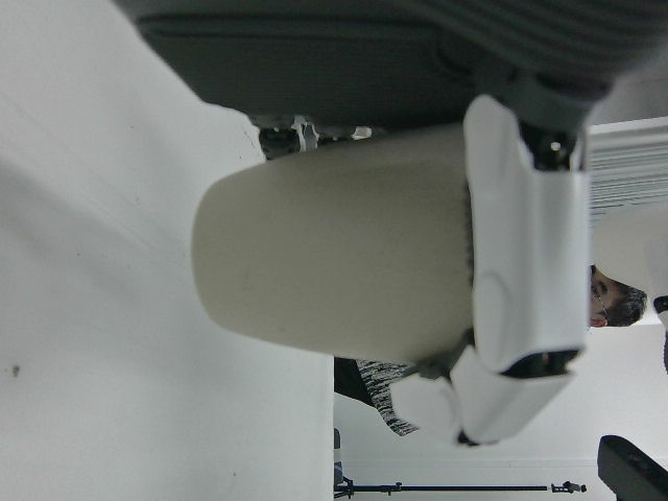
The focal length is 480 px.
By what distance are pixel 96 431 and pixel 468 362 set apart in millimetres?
370

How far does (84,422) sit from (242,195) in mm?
311

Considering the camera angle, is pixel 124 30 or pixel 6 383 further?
pixel 124 30

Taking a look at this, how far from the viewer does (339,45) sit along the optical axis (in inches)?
2.90

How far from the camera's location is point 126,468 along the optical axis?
40.0 centimetres

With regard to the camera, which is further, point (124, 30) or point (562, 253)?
point (124, 30)

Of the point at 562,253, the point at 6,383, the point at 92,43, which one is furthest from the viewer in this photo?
the point at 92,43

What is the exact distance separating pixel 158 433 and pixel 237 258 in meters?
0.391

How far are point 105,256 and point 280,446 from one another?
50.9 cm

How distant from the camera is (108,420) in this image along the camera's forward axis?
1.257 feet

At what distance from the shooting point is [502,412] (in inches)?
3.36

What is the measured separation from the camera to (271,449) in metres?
0.744

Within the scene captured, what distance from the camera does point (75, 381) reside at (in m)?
0.352

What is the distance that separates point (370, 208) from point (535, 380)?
0.156 ft

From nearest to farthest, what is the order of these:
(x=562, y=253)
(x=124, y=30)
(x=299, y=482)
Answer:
(x=562, y=253), (x=124, y=30), (x=299, y=482)

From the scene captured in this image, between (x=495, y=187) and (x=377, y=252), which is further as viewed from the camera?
(x=377, y=252)

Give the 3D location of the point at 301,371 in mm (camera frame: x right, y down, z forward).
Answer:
(-68, 240, 944)

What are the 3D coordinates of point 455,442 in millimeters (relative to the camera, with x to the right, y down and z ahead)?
(24, 39, 97)

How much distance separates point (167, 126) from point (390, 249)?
46.7 cm

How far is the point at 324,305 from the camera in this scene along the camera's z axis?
0.112 m

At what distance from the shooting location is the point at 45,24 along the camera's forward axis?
0.350m

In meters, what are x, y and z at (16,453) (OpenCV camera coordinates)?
(-0.198, 0.127, 0.297)

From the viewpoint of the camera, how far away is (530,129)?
70 millimetres
